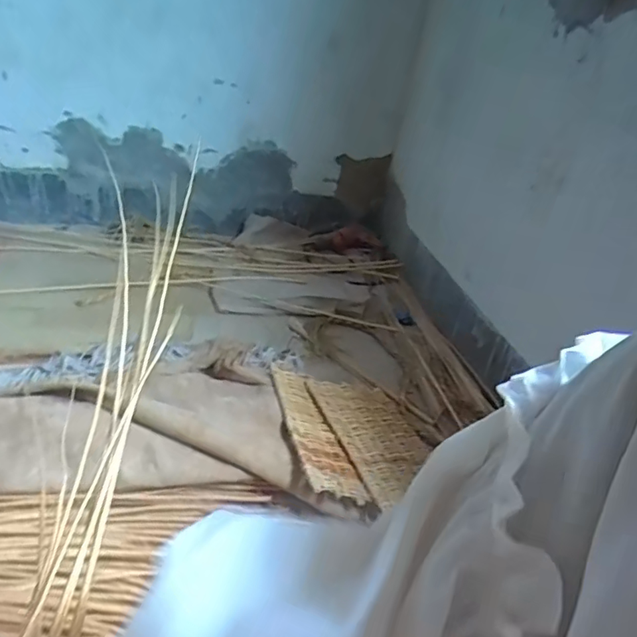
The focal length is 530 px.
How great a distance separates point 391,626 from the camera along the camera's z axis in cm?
26.4

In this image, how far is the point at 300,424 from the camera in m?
1.095

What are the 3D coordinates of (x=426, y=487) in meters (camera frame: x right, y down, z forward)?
(0.060, 0.093, 0.291)

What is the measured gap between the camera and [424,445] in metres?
1.224

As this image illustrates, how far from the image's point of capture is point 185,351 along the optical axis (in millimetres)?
1348

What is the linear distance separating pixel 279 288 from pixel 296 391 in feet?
2.283

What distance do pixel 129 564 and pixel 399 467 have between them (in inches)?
21.10

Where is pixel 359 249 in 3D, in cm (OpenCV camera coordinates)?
(17.4, -29.2, 222.0)

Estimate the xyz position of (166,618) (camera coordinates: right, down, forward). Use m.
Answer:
(-0.070, 0.138, 0.243)

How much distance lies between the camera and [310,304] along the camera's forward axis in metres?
1.714

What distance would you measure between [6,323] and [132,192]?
2.707 feet

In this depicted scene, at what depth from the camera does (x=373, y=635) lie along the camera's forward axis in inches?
10.22

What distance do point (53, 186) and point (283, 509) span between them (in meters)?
1.656

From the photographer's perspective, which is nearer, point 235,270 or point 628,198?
point 628,198

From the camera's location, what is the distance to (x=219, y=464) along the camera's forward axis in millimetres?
990

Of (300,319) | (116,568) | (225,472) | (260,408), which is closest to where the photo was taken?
(116,568)

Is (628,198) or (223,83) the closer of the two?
(628,198)

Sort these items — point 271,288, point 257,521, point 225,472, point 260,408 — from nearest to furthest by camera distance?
point 257,521 → point 225,472 → point 260,408 → point 271,288

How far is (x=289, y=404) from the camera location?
44.96 inches

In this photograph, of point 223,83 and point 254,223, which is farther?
point 254,223

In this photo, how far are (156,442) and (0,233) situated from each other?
1.491m

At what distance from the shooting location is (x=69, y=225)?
6.866 feet

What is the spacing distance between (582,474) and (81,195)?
219.4 cm
